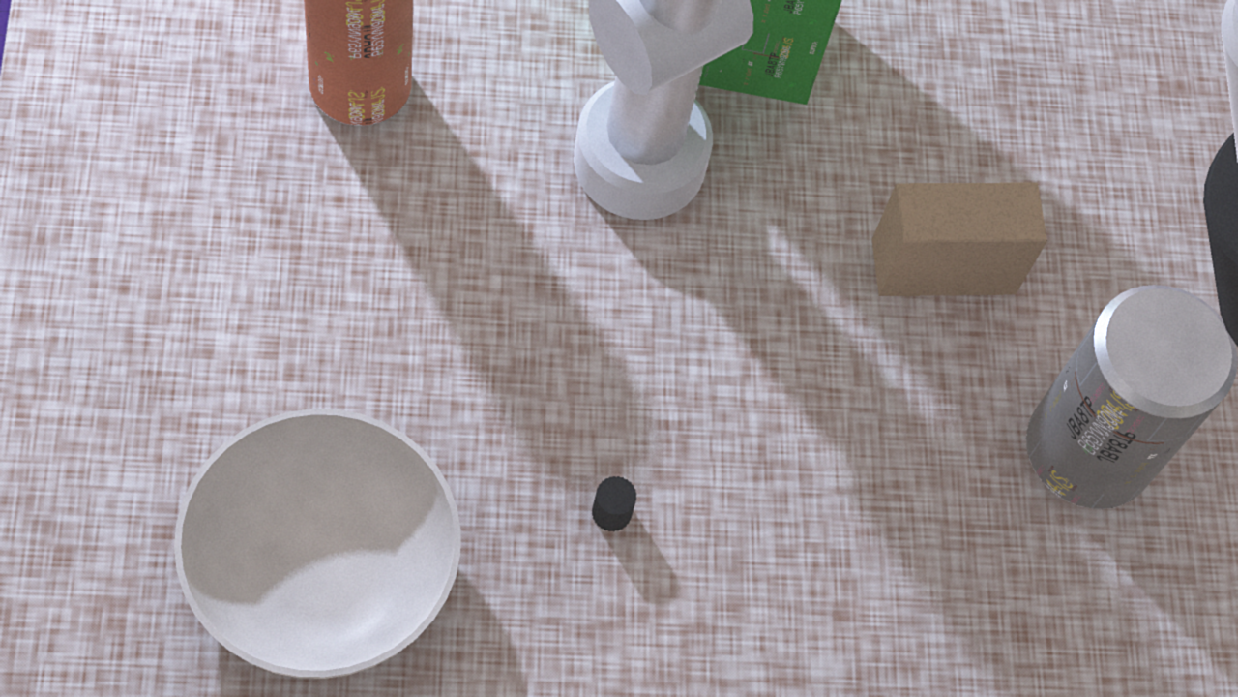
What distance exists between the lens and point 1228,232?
589mm

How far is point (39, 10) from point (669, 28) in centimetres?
36.1

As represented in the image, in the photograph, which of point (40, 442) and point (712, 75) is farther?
point (712, 75)

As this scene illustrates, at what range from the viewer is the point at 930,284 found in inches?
42.99

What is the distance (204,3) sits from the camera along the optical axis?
1136 millimetres

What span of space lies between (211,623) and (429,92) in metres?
0.317

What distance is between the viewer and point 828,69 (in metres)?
1.158

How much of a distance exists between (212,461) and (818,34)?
36.8 centimetres

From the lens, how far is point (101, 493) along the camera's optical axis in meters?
1.016

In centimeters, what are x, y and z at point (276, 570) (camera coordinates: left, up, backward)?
(16.0, -10.3, -100.5)

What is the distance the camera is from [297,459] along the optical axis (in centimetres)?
101.7

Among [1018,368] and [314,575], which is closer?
[314,575]

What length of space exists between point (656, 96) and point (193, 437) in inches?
10.79

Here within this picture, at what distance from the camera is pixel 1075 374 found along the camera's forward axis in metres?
0.993

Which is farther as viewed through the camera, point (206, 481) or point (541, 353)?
point (541, 353)

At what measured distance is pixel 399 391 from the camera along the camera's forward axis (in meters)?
1.054

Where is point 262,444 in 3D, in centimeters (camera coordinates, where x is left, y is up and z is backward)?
(16.6, -4.5, -100.6)
